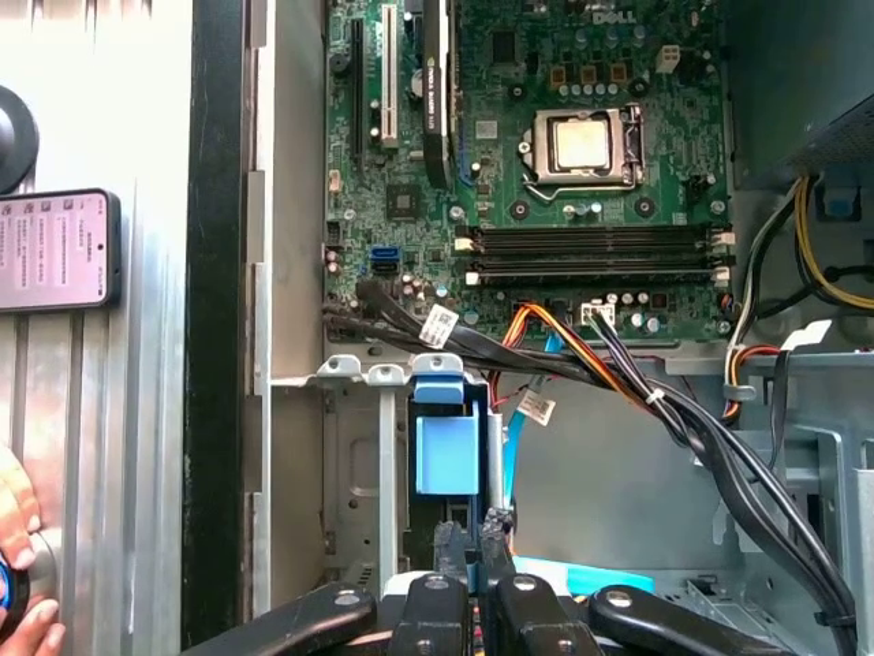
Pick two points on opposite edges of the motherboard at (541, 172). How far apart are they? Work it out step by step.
Actual size ≈ 24.3 cm
Edges: (327, 172), (725, 172)
Size in the image = 725 - 327 = 398 px
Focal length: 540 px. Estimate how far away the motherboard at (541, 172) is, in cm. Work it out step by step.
Distance = focal length · actual size / size in the image = 540 · 24.3 / 398 = 33.0 cm
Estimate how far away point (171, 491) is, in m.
0.349
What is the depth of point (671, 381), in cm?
32.8
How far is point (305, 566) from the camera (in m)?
0.283
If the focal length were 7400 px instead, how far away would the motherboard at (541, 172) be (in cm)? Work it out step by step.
Distance = focal length · actual size / size in the image = 7400 · 24.3 / 398 = 451.8 cm
